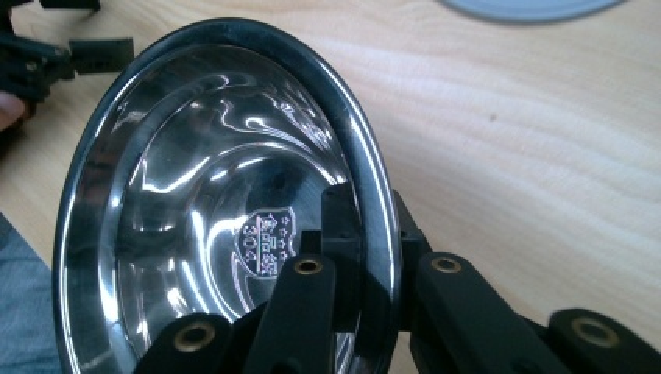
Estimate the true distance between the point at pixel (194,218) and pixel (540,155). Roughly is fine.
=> Estimated: 18 cm.
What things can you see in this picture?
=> Metal bowl, black grippers, wooden surface, grey-blue round object, fingertip, blue fabric
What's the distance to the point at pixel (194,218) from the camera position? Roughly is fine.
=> I'd say 17 cm.
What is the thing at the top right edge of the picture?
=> It is part of a smooth, rounded grey-blue object, possibly a plate or lid.
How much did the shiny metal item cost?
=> Can't tell from the photo.
